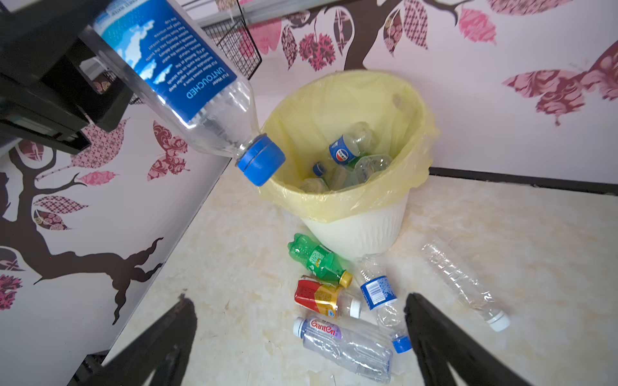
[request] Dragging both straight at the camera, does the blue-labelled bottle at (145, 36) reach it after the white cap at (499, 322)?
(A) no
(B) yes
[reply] (A)
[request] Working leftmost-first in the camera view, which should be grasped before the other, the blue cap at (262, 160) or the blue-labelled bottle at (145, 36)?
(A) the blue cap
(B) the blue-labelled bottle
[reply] (B)
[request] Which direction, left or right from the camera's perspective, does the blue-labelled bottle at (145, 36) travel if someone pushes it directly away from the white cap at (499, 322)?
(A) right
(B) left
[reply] (B)
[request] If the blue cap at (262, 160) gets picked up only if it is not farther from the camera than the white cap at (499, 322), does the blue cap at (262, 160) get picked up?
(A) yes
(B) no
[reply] (A)
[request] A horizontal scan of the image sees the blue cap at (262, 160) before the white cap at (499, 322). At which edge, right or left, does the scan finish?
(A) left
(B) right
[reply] (B)
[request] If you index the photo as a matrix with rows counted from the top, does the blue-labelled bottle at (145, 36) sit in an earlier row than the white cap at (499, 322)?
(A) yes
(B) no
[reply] (A)
